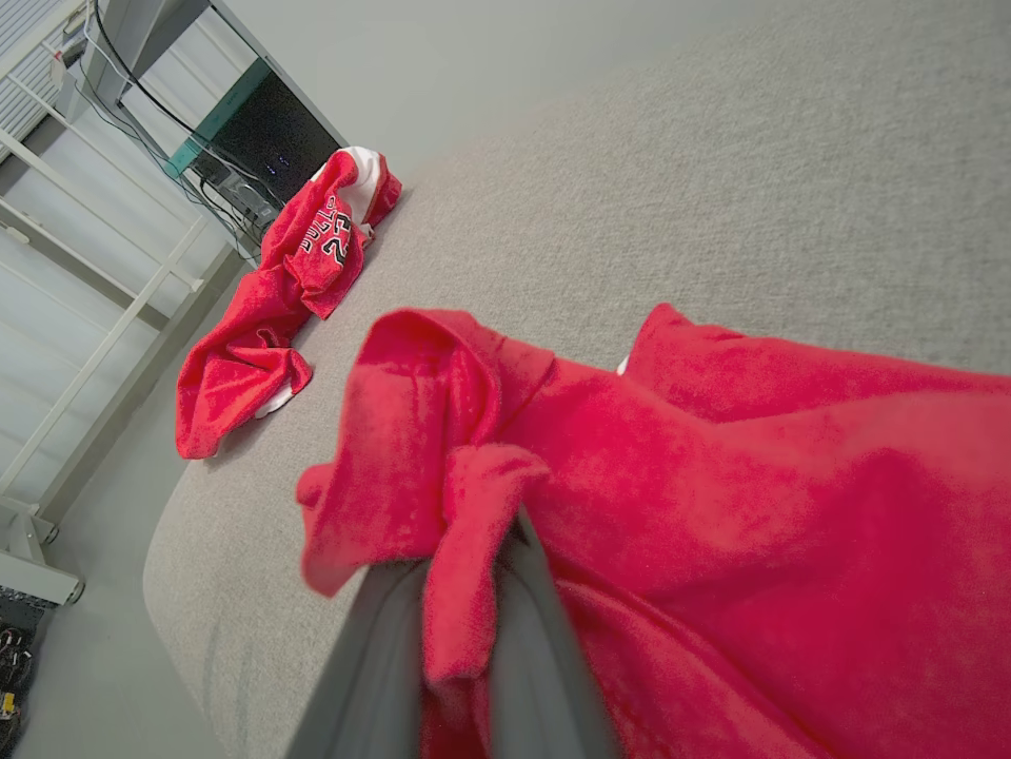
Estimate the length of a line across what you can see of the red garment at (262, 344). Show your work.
Actual size ≈ 28.4 cm
Edge pixels: (190, 458), (383, 158)
Apparent size = √((383 - 190)² + (458 - 158)²) = 357 px
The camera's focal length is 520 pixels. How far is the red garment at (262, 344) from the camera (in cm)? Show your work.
Distance = focal length × actual size / apparent size = 520 × 28.4 / 357 = 41.4 cm
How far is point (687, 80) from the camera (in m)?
0.28
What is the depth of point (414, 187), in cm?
47.1
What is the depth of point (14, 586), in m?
2.05
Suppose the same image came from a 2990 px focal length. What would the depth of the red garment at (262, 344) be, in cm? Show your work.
Distance = focal length × actual size / apparent size = 2990 × 28.4 / 357 = 237.9 cm
